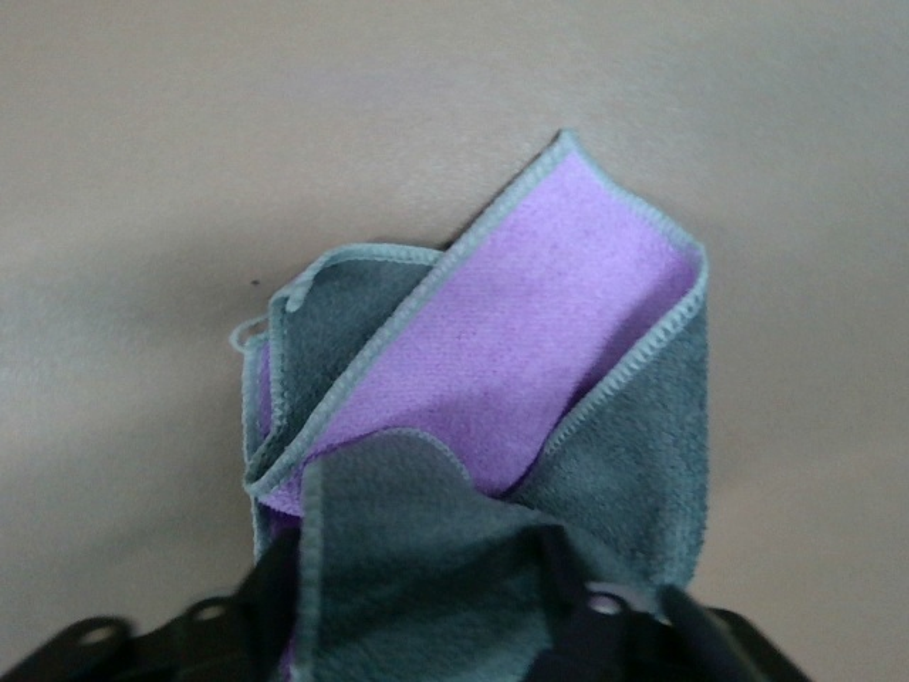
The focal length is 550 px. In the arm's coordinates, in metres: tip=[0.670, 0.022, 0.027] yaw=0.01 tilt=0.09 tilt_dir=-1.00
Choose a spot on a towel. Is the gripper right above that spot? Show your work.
Towel: at (534, 354)
Going straight down, the gripper lands at: (421, 543)
Gap right in the image ≈ 0.035 m
Gap up in the image ≈ 0.056 m
Image right, in the arm's axes = (cos(yaw), sin(yaw)) = (cos(0.01), sin(0.01)) = (1.000, 0.010)
Image up, in the arm's axes = (-sin(yaw), cos(yaw)) = (-0.010, 1.000)
Move = gap right × image right + gap up × image up = 0.035 × (1.000, 0.010) + 0.056 × (-0.010, 1.000) = (0.034, 0.056) m
New position = tip + move = (0.670, 0.022) + (0.034, 0.056) = (0.704, 0.078) m
Distance to move = √(0.034² + 0.056²) = 0.066 m
Lined up (within 0.02 m)? 0.066 ≥ 0.02, so no
